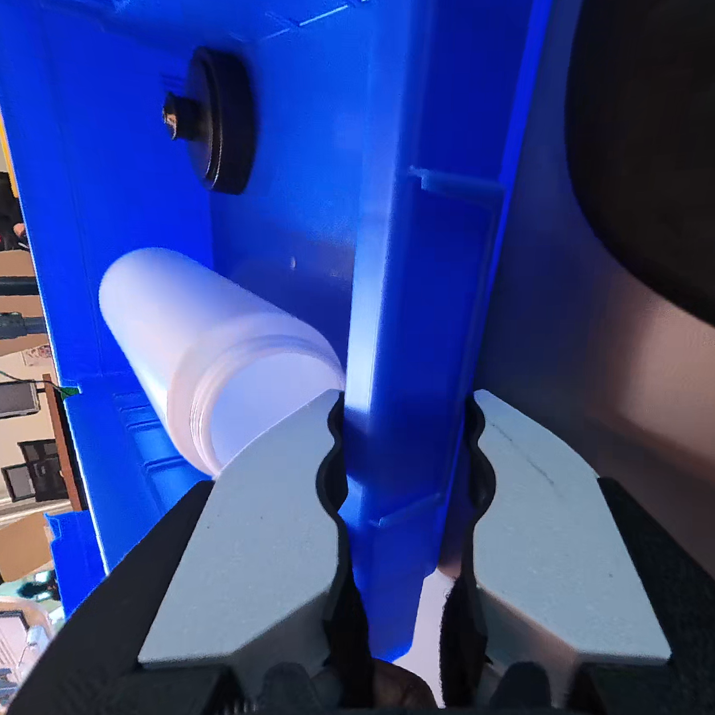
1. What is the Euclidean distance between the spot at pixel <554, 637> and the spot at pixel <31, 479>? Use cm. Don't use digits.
three hundred seventy-nine centimetres
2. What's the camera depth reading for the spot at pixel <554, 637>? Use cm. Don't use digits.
six centimetres
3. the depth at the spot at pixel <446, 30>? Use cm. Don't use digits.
eight centimetres
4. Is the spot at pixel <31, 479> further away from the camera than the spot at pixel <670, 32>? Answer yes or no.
yes
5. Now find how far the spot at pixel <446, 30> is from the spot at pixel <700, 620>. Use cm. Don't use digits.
ten centimetres
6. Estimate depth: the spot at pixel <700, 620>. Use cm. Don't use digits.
six centimetres
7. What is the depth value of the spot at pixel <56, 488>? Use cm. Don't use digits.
three hundred fourteen centimetres
